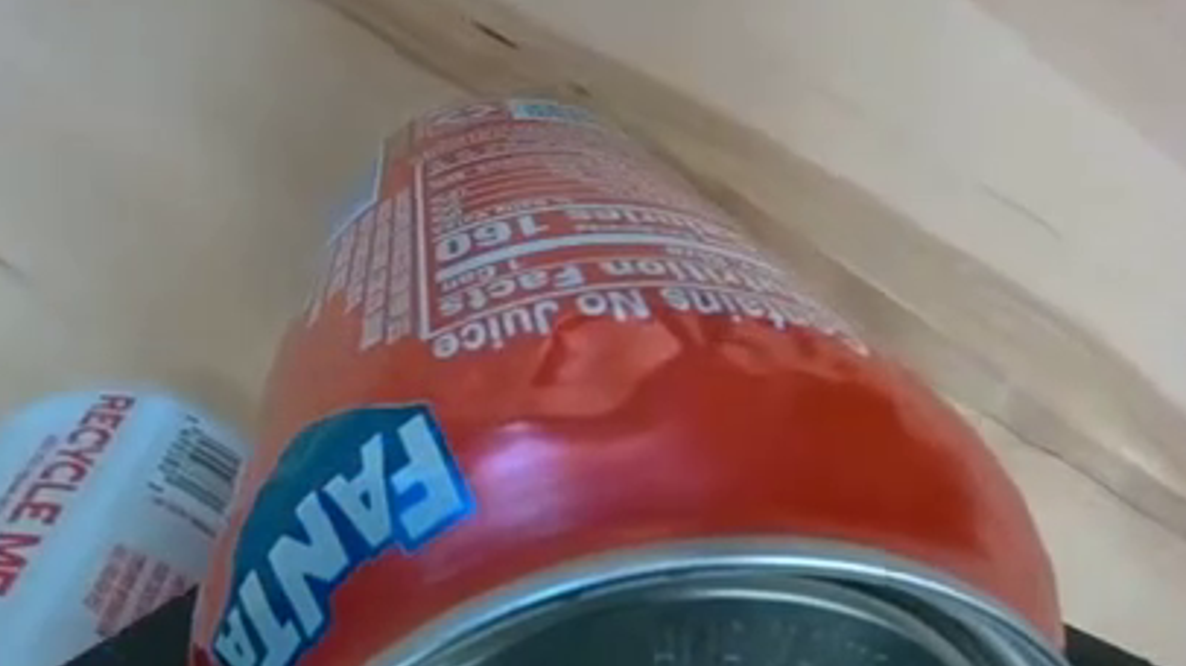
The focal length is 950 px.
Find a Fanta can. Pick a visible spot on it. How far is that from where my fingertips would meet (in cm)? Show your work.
Where the fingertips would meet: at (598, 610), depth ≈ 10.9 cm
Fanta can: at (597, 474), depth ≈ 6.0 cm
Ahead = object depth - fingertip depth = 6.0 - 10.9 = -4.9 cm
Right of the fingertips ≈ -0.5 cm
Down from the fingertips ≈ -1.7 cm
Total distance = √(ahead² + right² + down²) = √((-4.9)² + (-0.5)² + (-1.7)²) = 5.2 cm
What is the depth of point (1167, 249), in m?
0.181
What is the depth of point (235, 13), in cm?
15.5
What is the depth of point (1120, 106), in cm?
16.9
